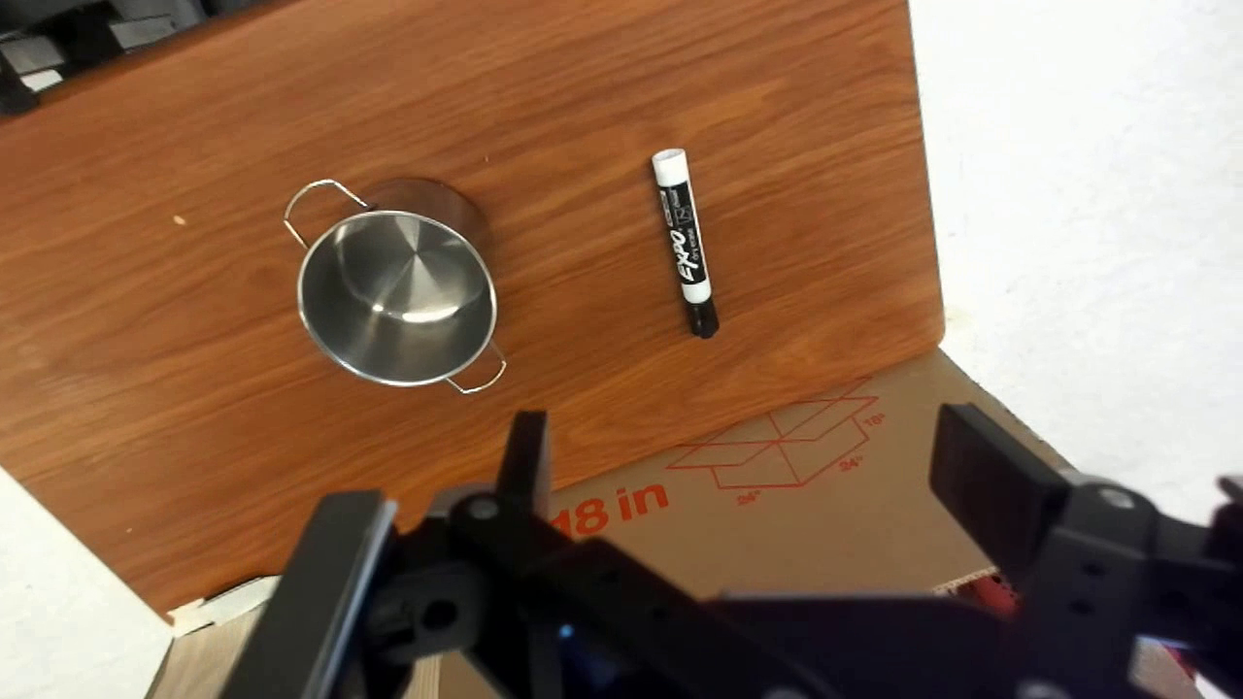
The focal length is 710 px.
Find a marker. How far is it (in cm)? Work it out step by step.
Location: (686, 232)
Opposite edges: (667, 149), (703, 337)
Size in pixels = √((703 − 667)² + (337 − 149)²) = 191 px
Real size ≈ 12.2 cm
Depth = focal length × real size / size in pixels = 710 × 12.2 / 191 = 45.4 cm
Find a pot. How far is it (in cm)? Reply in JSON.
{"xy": [402, 300], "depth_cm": 42.6}
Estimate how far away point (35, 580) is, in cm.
142.7
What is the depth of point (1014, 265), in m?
1.34
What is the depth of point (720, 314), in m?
0.47
